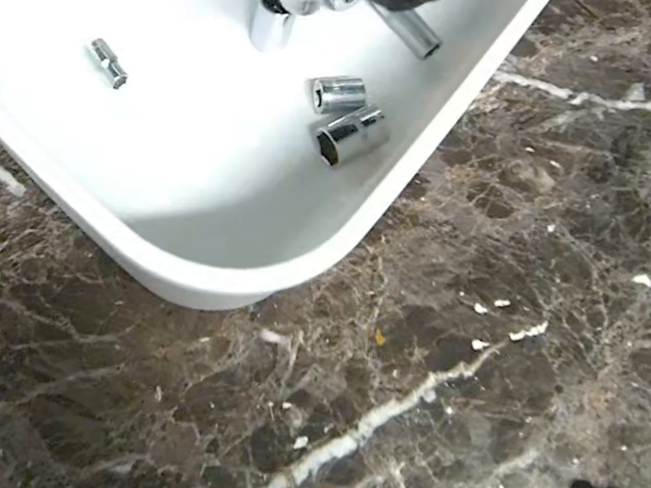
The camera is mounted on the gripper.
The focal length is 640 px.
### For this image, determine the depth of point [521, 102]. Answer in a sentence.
Point [521, 102] has a depth from the camera of 29.7 cm.

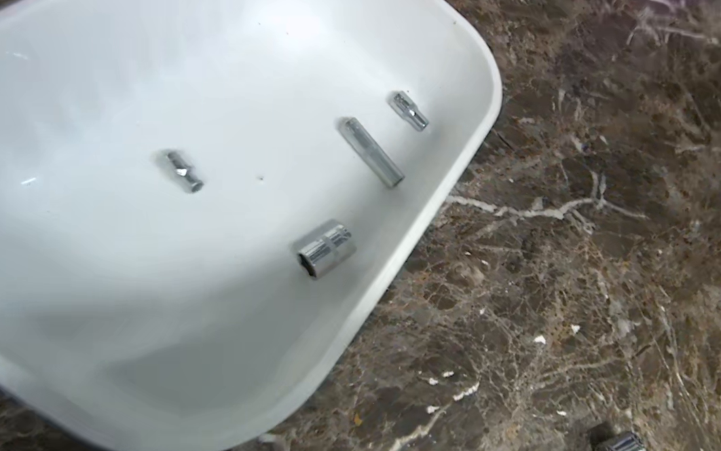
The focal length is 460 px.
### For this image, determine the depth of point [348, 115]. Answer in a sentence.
Point [348, 115] has a depth from the camera of 28.1 cm.

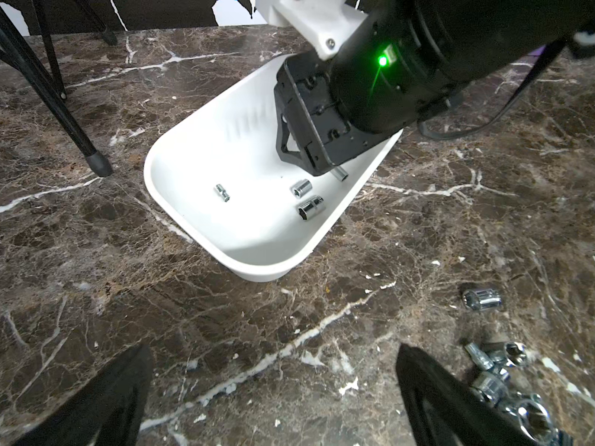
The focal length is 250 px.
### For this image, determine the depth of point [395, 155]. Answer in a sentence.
Point [395, 155] has a depth from the camera of 33.0 cm.

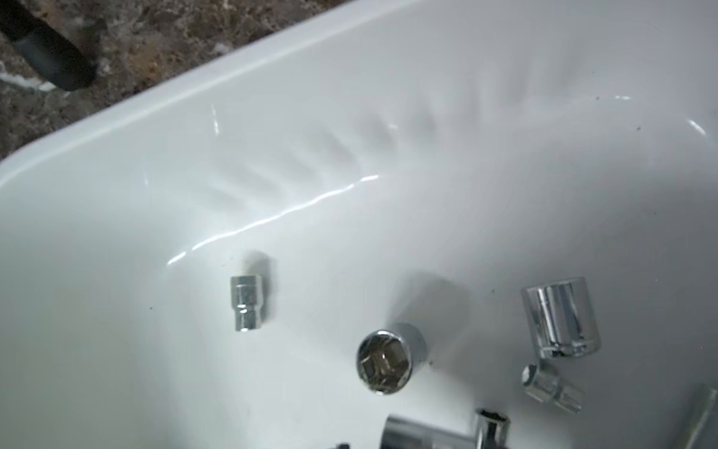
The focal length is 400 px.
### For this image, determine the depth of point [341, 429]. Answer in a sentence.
Point [341, 429] has a depth from the camera of 14.4 cm.

